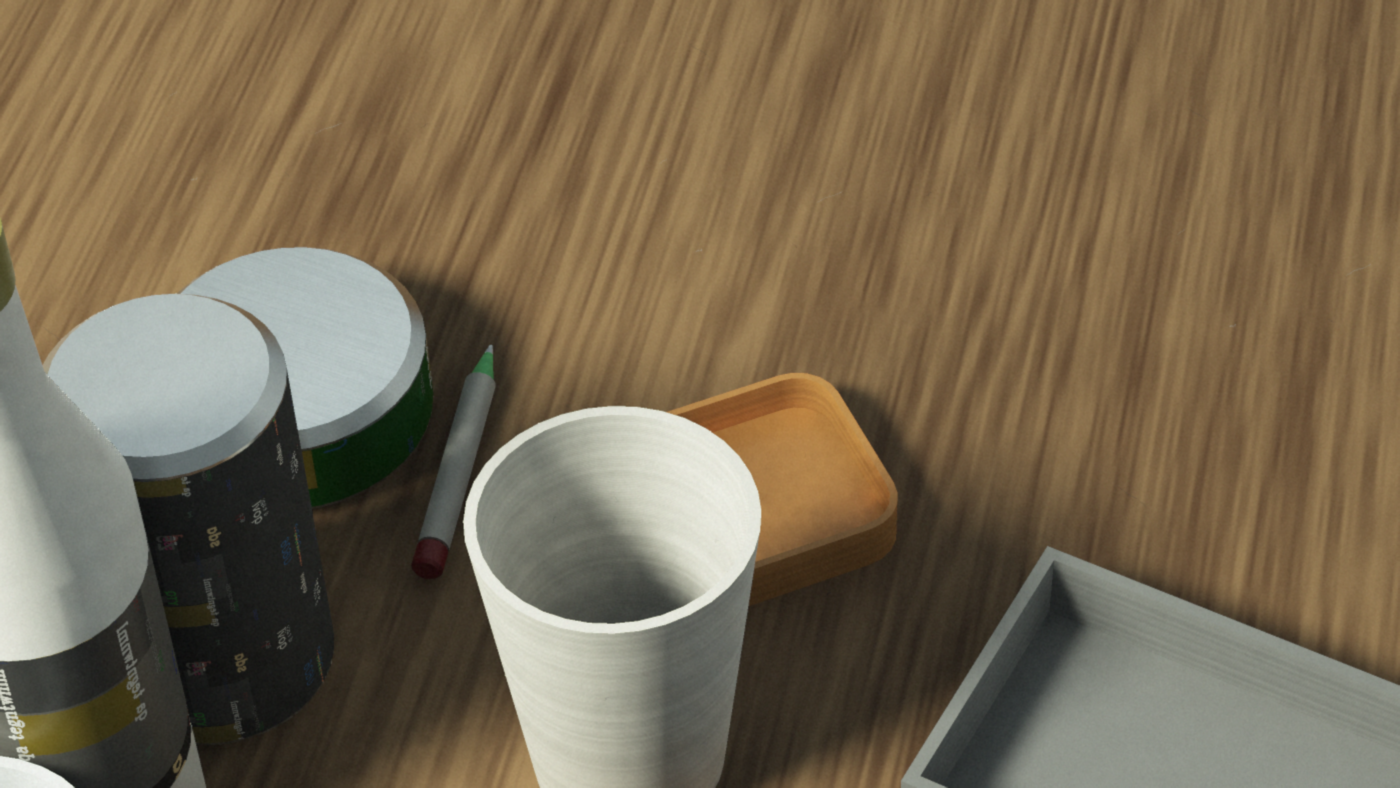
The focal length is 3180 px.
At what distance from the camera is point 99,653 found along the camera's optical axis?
0.784m

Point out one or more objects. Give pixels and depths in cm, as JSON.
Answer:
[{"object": "pen", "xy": [455, 470], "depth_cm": 95.3}, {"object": "cup", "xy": [615, 558], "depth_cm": 87.3}]

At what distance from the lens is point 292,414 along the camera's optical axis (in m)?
0.840

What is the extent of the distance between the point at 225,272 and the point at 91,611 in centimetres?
22.2

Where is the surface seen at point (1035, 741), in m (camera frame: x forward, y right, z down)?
(0.888, 0.094, 0.097)

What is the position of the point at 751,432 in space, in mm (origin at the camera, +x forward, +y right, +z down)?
(969, 16, 12)

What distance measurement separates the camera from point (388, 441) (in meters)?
0.949

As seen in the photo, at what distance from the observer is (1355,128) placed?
1.058 meters

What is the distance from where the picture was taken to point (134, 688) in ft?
2.634

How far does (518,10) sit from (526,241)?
11.5 cm

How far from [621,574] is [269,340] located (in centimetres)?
11.9

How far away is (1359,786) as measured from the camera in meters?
0.875

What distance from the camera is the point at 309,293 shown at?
96.9 cm

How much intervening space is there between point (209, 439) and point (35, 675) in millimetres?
76

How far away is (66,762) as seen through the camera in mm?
806

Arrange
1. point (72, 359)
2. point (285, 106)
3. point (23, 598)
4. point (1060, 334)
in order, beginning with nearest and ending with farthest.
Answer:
point (23, 598) → point (72, 359) → point (1060, 334) → point (285, 106)

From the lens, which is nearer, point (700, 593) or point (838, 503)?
point (700, 593)

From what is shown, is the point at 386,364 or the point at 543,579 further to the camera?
the point at 386,364
